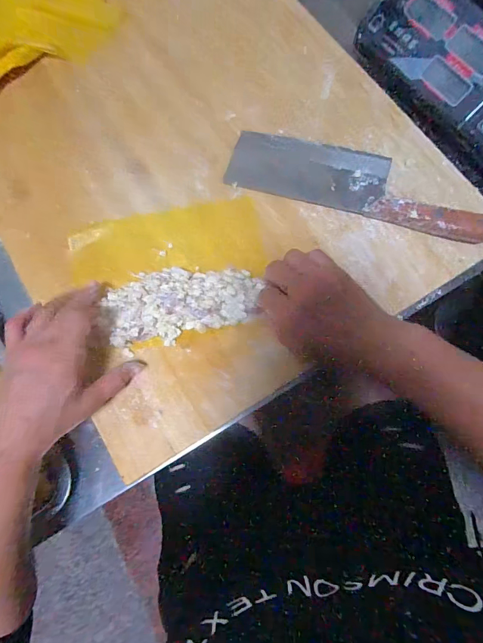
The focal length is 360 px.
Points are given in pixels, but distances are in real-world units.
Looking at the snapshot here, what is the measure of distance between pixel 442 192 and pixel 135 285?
356mm

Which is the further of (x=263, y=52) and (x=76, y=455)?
(x=263, y=52)

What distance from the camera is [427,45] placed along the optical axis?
0.444 meters

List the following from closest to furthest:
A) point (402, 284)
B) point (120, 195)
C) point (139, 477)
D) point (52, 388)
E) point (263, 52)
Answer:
1. point (52, 388)
2. point (139, 477)
3. point (402, 284)
4. point (120, 195)
5. point (263, 52)

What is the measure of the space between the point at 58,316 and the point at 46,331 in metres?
0.018

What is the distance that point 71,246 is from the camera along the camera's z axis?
0.407 meters

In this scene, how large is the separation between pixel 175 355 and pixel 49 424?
0.425 feet

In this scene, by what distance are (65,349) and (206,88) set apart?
369 mm

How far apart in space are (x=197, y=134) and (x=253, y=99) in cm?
8.4

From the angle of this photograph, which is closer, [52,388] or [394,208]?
[52,388]

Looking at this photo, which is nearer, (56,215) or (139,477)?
(139,477)

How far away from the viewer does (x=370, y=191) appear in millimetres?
414

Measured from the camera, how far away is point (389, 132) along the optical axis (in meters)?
0.444

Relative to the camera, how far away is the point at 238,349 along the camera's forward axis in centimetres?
37.2

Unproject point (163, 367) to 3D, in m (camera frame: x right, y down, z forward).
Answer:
(-0.081, 0.048, 0.371)

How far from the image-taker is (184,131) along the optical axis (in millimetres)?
457

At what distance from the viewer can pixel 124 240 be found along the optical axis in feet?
1.360

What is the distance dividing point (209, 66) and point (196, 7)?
10.0 cm

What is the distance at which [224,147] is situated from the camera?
1.477 feet

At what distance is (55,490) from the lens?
13.21 inches

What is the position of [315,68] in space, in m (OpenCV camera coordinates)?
(0.091, -0.314, 0.468)

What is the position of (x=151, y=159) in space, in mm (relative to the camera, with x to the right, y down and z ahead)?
(-108, -193, 446)

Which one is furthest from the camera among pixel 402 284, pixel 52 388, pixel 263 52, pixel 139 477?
pixel 263 52
